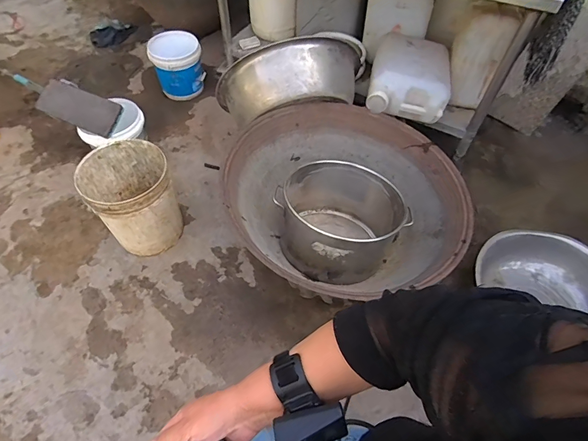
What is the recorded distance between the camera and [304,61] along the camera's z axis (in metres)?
1.433

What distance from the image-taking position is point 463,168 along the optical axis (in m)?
1.784

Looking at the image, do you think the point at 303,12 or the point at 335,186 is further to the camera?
the point at 303,12

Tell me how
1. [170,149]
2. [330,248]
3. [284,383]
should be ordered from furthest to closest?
[170,149], [330,248], [284,383]

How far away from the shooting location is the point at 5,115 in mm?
1986

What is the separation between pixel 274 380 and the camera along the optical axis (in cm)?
38.4

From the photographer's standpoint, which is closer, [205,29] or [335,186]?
[335,186]

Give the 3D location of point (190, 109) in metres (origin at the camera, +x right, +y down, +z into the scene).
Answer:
(-0.572, -0.613, 2.073)

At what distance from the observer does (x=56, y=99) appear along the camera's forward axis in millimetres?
1593

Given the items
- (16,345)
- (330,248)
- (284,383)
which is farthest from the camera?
(16,345)

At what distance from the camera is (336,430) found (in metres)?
0.356

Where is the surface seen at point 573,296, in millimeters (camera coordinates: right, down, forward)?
(1060, 289, 1424)

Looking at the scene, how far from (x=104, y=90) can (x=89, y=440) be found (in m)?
1.761

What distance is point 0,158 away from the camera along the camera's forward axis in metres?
1.802

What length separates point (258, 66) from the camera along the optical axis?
58.42 inches

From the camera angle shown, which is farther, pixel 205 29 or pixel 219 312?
pixel 205 29

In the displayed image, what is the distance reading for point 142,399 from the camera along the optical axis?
1.214 meters

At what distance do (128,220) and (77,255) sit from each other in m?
0.368

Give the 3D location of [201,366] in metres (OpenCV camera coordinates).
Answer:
(-0.316, 0.499, 1.285)

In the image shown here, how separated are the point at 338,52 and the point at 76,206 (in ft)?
4.186

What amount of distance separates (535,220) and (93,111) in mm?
1955

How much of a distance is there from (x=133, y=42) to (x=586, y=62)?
8.468ft

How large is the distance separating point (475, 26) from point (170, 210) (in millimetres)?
1434
